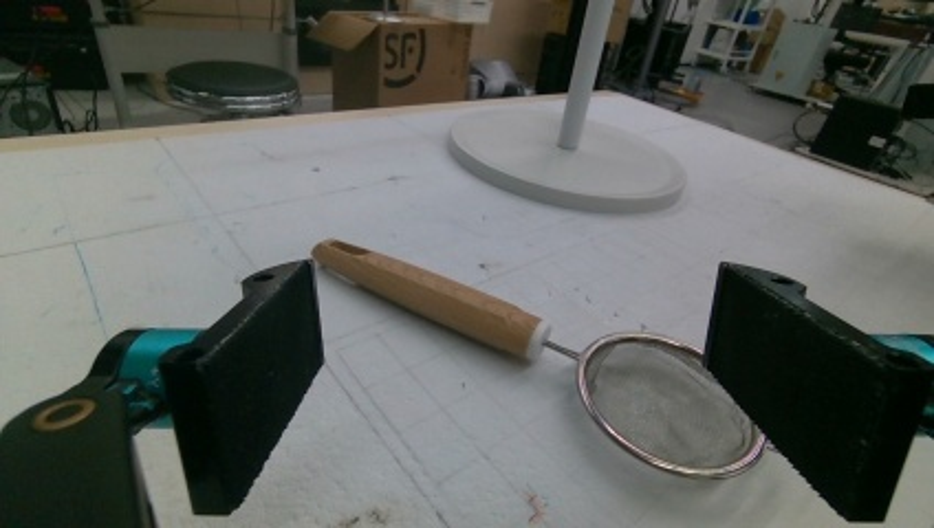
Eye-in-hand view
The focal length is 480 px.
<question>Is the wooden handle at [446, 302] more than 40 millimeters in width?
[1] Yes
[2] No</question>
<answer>[2]</answer>
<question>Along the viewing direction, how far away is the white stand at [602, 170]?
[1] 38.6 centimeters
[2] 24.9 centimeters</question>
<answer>[1]</answer>
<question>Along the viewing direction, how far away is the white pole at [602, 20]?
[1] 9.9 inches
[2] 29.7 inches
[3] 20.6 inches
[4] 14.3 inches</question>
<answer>[4]</answer>
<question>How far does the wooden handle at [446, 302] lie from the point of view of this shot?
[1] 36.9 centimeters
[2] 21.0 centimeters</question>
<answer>[2]</answer>
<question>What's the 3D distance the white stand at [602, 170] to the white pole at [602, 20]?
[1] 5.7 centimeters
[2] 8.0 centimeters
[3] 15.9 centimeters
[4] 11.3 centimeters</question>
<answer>[4]</answer>
